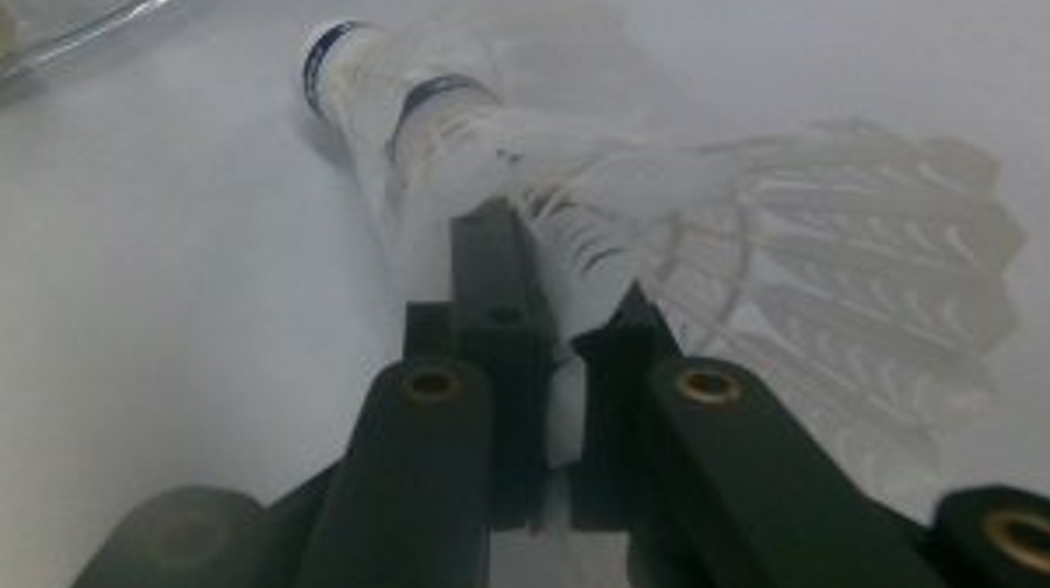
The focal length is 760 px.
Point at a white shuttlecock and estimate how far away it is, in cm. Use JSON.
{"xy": [817, 243], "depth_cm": 13.7}
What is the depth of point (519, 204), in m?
0.119
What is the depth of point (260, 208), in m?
0.180
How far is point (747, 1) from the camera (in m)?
0.195
